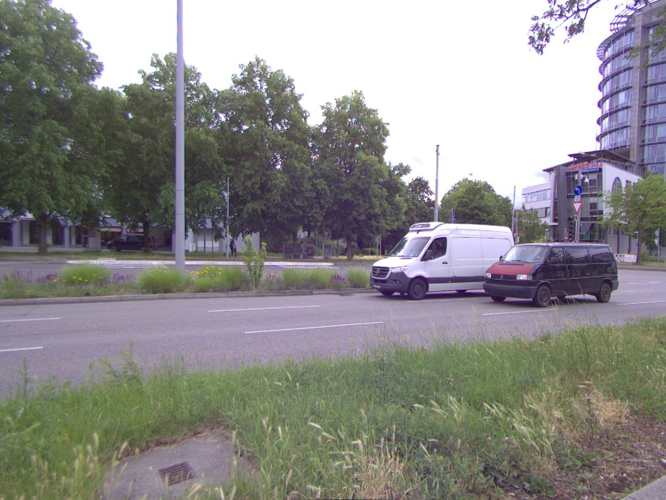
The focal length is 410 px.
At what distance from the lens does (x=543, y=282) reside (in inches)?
475

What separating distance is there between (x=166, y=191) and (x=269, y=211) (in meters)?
7.48

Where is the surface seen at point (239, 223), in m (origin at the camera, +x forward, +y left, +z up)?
(32.98, 7.36, 2.04)

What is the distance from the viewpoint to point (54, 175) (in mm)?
24927

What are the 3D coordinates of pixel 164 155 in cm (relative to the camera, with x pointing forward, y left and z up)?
(2995, 1201, 648)

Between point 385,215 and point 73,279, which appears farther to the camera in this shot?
point 385,215

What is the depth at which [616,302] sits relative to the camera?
12498 millimetres

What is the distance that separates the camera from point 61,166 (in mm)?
30533

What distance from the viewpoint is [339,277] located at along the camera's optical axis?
15836mm

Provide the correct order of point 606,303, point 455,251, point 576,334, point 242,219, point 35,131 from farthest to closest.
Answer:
point 242,219 > point 35,131 > point 455,251 > point 606,303 > point 576,334

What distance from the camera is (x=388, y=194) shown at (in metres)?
36.1

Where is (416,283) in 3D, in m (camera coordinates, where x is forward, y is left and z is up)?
(13.62, -2.81, -1.07)

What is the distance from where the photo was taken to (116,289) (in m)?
12.6

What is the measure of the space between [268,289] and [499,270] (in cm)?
781

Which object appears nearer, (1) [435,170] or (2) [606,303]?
(2) [606,303]

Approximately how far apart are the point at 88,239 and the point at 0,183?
1335cm

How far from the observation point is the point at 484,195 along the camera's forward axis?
2470 inches

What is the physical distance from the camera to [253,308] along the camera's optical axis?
34.2 ft

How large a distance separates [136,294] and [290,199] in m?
21.7

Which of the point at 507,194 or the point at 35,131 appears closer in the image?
the point at 35,131

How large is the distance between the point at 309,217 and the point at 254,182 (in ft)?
18.4

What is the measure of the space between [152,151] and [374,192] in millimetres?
16901

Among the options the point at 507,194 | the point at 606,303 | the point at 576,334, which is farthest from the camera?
the point at 507,194
